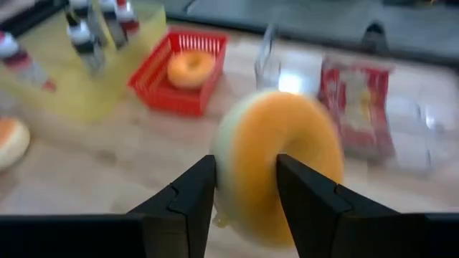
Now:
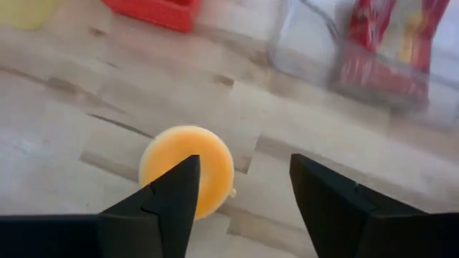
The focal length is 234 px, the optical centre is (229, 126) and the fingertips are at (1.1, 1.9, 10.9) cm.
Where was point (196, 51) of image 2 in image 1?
[205, 129]
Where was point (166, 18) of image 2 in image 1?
[184, 108]
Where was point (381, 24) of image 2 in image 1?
[340, 102]
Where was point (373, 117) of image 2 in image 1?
[354, 168]
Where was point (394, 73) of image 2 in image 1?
[359, 134]
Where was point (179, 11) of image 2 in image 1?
[193, 103]
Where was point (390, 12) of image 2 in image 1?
[345, 93]
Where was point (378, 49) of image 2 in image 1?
[342, 119]
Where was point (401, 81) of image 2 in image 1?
[367, 139]
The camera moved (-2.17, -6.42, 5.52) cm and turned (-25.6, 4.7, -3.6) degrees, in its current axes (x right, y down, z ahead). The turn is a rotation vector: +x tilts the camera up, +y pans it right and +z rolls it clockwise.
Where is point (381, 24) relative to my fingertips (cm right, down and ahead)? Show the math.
Match in image 1: (340, 102)
Lens distortion: small
With the camera's turn undone = (340, 102) rotated by (25.6, -4.7, 3.6) degrees = (337, -6)
Shift in x = 337 − 381 = -44 px
Pixels from centre = 337 − 229 = 108 px
Depth = (focal length × move right − pixels from centre × move ahead) / shift = (234 × (-2.17) − 108 × 5.52) / (-44) = (-507.78 − 596.16) / (-44) = -1103.94 / (-44) = 25.1 cm
Right of the camera ≈ 16.6 cm
Down from the camera ≈ -11.1 cm
From the fingertips = (right, down, depth) − fingertips = (16.6, -11.1, 25.1) − (1.1, 1.9, 10.9) = (15.5, -13.0, 14.2) cm
Between the fingers? no
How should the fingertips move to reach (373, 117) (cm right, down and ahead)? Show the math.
Match in image 1: (354, 168)
Lens distortion: small
With the camera's turn undone = (354, 168) rotated by (25.6, -4.7, 3.6) degrees = (332, 69)
Shift in y = 69 − 117 = -48 px
Pixels from centre = 69 − 126 = -57 px
Depth = (focal length × move down − pixels from centre × move ahead) / shift = (234 × (-6.42) − (-57) × 5.52) / (-48) = (-1502.28 − (-314.64)) / (-48) = -1187.64 / (-48) = 24.7 cm
Right of the camera ≈ 15.5 cm
Down from the camera ≈ -1.0 cm
From the fingertips = (right, down, depth) − fingertips = (15.5, -1.0, 24.7) − (1.1, 1.9, 10.9) = (14.4, -2.9, 13.8) cm
Between the fingers? no
